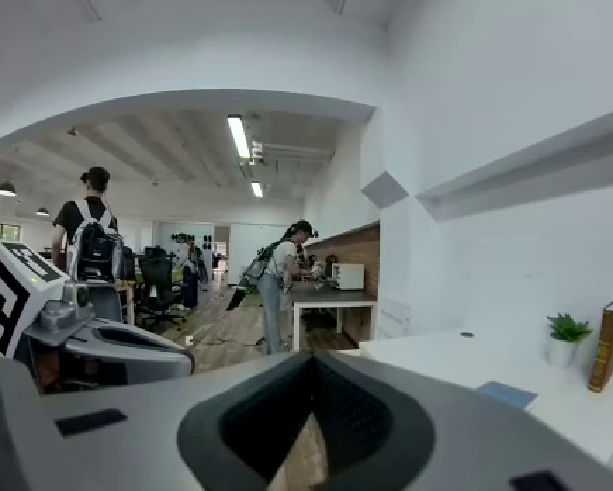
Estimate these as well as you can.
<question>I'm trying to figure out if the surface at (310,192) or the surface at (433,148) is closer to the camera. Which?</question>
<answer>The surface at (433,148)</answer>
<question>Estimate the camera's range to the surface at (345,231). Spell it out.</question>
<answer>Two hundred forty-nine centimetres</answer>
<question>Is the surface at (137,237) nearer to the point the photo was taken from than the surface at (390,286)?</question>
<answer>Nope</answer>
